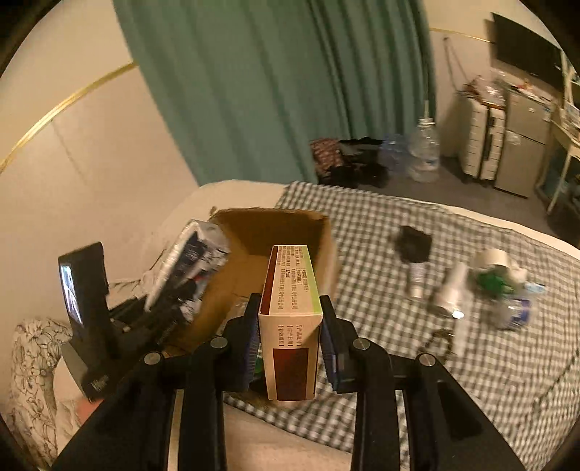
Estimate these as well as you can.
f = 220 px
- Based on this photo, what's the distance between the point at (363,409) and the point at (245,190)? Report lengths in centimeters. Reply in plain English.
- Going straight from the point at (363,409) to the point at (245,190) covers 68.3 cm.
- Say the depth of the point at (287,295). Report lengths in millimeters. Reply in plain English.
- The distance between the lens and the point at (287,295) is 110 mm.
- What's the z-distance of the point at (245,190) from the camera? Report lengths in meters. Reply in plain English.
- The distance between the lens and the point at (245,190) is 0.677 m.
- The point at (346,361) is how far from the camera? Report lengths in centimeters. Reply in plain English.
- The distance from the camera to the point at (346,361) is 7.2 cm.
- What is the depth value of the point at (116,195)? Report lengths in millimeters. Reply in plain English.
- In this image, the depth of the point at (116,195) is roughly 514 mm.
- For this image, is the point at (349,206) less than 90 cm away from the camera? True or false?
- true
